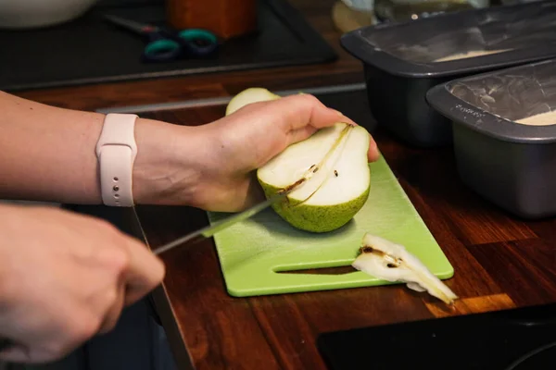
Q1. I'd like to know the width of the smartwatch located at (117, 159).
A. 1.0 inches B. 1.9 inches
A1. A

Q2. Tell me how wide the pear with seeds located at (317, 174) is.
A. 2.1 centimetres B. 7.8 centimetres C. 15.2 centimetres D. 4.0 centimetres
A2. B

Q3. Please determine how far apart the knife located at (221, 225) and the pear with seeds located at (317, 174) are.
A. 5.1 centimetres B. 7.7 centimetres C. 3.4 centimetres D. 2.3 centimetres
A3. B

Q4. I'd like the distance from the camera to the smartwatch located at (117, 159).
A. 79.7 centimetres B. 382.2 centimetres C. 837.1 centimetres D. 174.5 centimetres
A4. A

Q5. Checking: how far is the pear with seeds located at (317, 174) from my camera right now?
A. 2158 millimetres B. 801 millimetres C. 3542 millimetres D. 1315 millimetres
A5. B

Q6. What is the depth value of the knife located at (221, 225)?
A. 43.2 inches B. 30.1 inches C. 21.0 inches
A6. B

